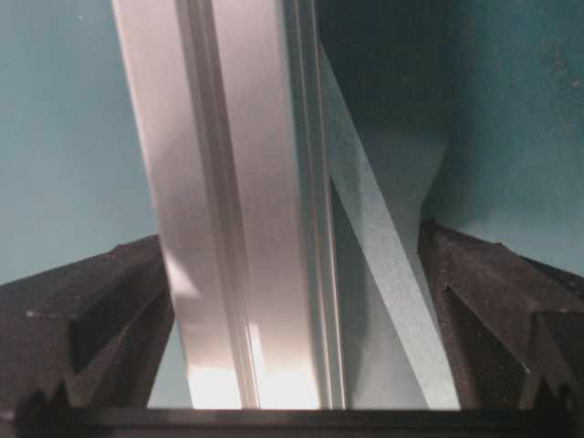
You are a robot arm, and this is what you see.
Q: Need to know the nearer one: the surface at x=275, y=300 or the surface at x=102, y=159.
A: surface at x=275, y=300
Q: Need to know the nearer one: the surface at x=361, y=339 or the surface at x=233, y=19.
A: surface at x=233, y=19
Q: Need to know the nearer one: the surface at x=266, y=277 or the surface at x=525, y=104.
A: surface at x=266, y=277
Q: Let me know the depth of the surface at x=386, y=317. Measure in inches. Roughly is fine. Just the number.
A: 7
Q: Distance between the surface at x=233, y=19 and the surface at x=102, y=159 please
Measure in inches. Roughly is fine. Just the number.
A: 3
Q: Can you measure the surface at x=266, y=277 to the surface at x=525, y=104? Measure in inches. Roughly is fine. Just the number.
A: 3
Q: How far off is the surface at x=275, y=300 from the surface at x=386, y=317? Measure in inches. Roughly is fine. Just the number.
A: 3
